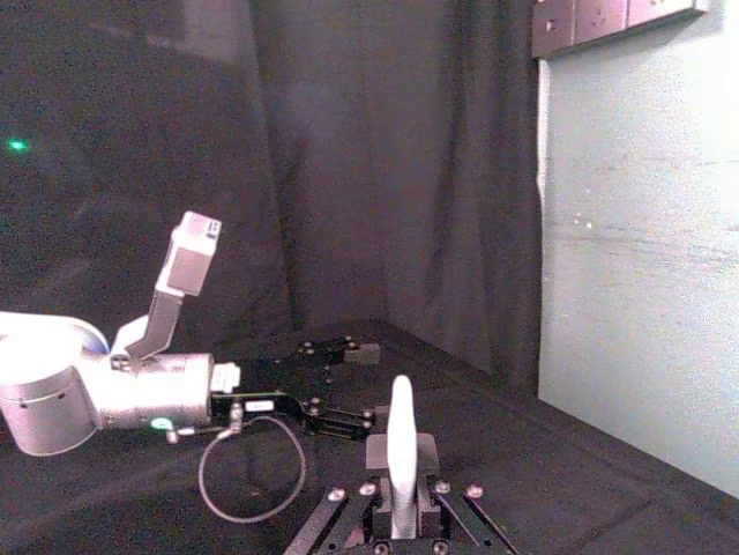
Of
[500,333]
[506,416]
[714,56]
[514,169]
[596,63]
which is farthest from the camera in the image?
[500,333]

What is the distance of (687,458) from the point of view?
71.8cm

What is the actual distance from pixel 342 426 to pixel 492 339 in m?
0.652

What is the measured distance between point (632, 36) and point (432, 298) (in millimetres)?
550

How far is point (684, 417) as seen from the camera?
0.714m

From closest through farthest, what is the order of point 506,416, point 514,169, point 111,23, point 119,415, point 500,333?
point 119,415 < point 506,416 < point 111,23 < point 514,169 < point 500,333

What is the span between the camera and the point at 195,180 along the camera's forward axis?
2.425ft

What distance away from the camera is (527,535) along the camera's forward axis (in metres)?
0.367

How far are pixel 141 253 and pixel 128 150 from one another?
6.36 inches

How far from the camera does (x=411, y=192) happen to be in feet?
2.857

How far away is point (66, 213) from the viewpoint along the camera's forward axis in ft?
2.234

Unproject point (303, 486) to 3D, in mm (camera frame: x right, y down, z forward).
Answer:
(-62, 196, 429)

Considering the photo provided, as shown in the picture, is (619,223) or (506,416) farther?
(619,223)

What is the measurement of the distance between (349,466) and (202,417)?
170 millimetres

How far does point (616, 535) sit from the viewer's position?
361 mm

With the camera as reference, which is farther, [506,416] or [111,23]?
[111,23]

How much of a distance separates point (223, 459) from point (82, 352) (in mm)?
193

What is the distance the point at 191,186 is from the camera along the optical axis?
29.08 inches

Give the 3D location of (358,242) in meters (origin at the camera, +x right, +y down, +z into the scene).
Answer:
(-0.020, -0.070, 0.882)

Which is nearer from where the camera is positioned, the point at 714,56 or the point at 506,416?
the point at 506,416

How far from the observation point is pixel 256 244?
2.651 feet

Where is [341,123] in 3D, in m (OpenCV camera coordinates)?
(-0.049, -0.276, 0.805)

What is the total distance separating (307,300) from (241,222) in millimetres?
198
